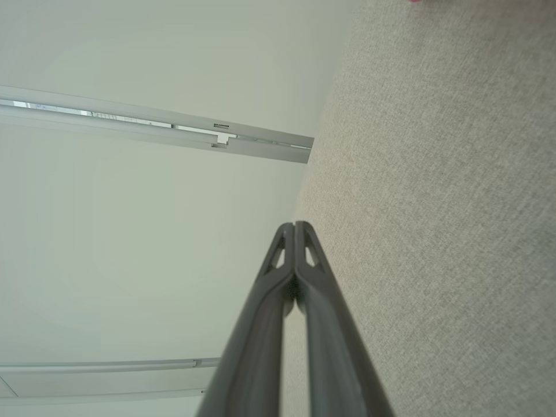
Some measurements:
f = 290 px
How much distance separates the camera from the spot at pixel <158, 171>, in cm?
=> About 56.2 cm.
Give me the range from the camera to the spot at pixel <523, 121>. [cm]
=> About 12.3 cm.
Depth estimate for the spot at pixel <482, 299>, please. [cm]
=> About 13.3 cm.
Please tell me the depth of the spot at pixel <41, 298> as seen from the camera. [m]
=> About 0.663 m.
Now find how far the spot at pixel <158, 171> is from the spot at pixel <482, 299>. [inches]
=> About 21.8 in.
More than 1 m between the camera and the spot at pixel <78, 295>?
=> No.
